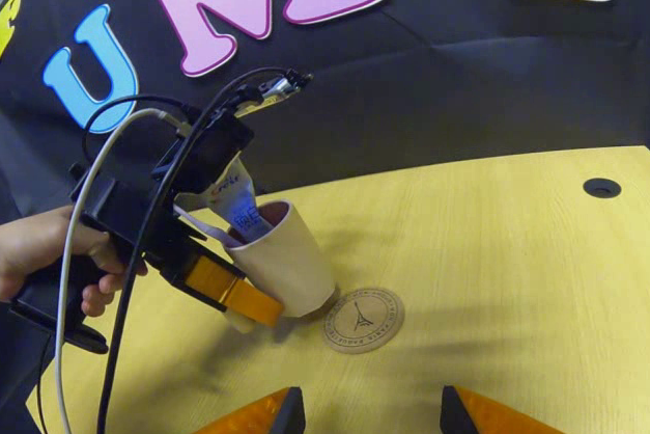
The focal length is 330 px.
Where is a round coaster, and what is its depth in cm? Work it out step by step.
Pixel: (365, 318)
Endpoints: (324, 335), (403, 305)
Apparent size = √((403 - 324)² + (335 - 305)²) = 85 px
Real size ≈ 8.7 cm
Depth = focal length · real size / apparent size = 330 · 8.7 / 85 = 33.8 cm
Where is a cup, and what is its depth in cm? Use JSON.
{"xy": [286, 266], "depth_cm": 29.0}
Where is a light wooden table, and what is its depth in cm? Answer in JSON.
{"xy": [582, 313], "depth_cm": 24.1}
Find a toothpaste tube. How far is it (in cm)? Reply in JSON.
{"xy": [239, 204], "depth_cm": 28.5}
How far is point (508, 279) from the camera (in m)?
0.303
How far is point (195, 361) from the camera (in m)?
0.347
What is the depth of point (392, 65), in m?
0.416
